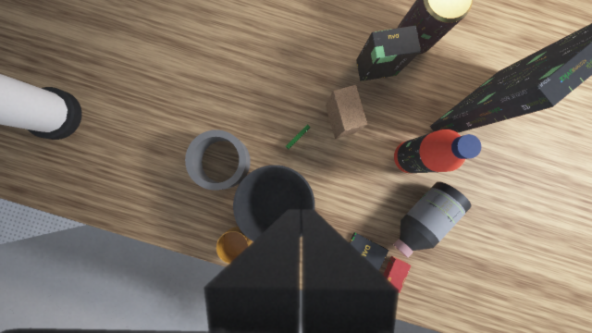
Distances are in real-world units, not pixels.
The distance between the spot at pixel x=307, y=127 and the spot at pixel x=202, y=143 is 0.182m.
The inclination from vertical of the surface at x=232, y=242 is 90 degrees.
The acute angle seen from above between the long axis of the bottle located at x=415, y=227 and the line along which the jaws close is 46 degrees.
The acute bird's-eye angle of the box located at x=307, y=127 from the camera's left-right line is 45 degrees.
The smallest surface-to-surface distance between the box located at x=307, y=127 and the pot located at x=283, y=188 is 0.044m.
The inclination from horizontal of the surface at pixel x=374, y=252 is 0 degrees.
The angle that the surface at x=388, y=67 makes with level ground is 90 degrees.
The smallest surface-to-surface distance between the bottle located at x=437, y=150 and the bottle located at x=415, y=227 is 0.026m.
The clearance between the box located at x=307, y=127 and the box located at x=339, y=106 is 0.039m.
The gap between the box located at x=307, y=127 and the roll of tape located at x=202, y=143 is 0.067m.
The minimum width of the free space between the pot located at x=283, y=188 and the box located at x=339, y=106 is 0.093m.
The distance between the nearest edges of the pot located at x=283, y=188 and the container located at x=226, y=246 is 0.014m.
